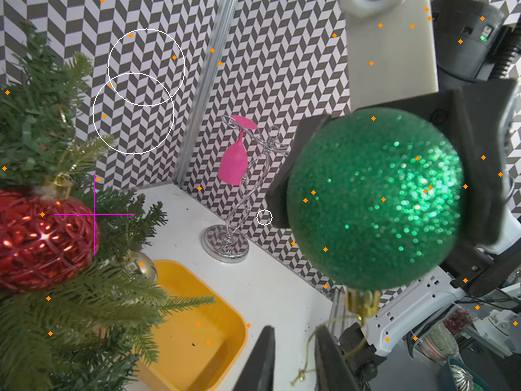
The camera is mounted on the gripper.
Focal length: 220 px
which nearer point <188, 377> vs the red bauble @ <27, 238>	the red bauble @ <27, 238>
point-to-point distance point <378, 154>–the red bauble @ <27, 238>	16.0 cm
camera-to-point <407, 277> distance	6.5 cm
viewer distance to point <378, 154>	6.2 cm
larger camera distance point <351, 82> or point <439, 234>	point <351, 82>
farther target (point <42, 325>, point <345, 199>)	point <42, 325>
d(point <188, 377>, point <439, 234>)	45.8 cm
